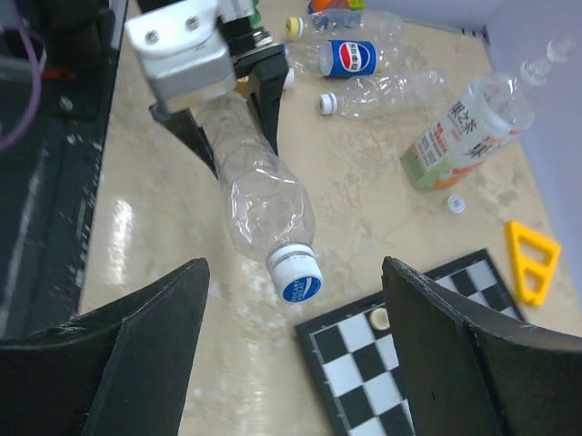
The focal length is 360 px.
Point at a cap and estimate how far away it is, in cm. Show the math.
Position in the image: (296, 277)
Endpoints: (284, 245), (306, 300)
Span in the image = √((306 - 284)² + (300 - 245)²) = 59 px
Actual span ≈ 3.7 cm
Distance = focal length × actual span / span in the image = 360 × 3.7 / 59 = 22.6 cm
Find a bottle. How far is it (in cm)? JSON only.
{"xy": [264, 195], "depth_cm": 24.4}
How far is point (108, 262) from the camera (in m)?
0.398
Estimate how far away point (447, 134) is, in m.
0.472
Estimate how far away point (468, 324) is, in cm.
8.1
